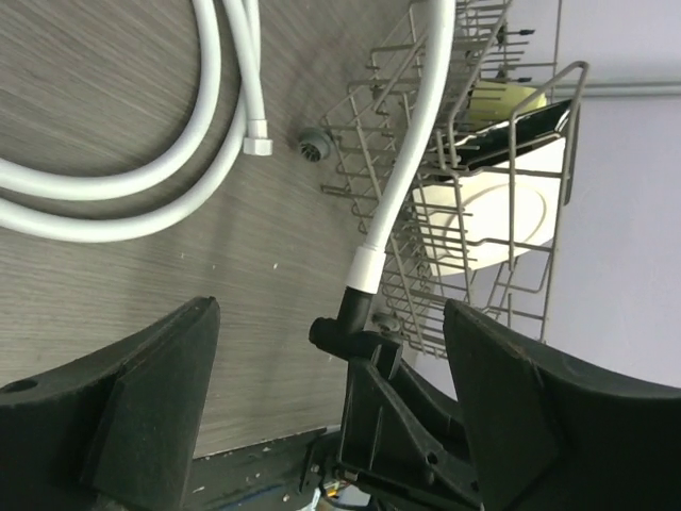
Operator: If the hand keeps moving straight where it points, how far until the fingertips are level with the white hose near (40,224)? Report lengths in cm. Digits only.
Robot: 8.1
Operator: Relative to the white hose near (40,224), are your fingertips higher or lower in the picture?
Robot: lower
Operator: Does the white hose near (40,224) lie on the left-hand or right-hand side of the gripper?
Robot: left
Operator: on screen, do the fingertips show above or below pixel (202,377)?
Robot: above
